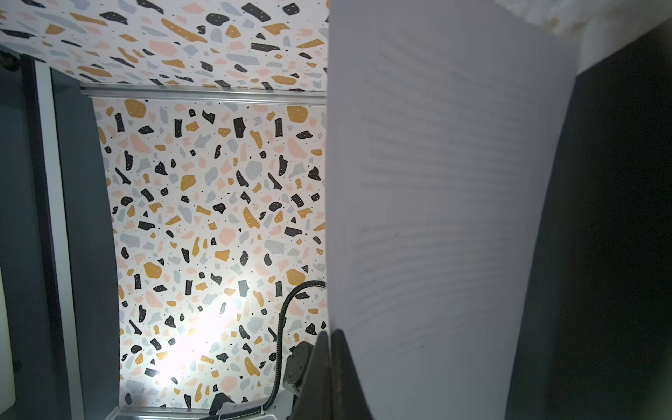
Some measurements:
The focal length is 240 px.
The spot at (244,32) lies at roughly 42.7 centimetres from the camera.
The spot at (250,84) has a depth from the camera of 65.7 centimetres.
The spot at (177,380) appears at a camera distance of 84.4 centimetres.
